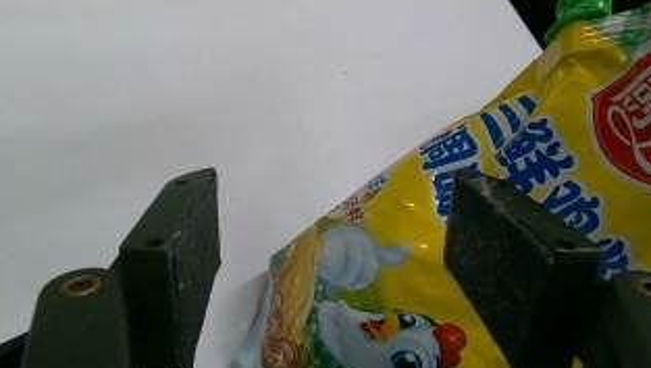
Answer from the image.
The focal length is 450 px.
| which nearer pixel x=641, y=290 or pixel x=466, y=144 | pixel x=641, y=290 |
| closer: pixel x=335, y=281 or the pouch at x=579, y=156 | the pouch at x=579, y=156 |
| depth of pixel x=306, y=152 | 0.293 metres |
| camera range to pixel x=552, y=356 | 0.078 metres |
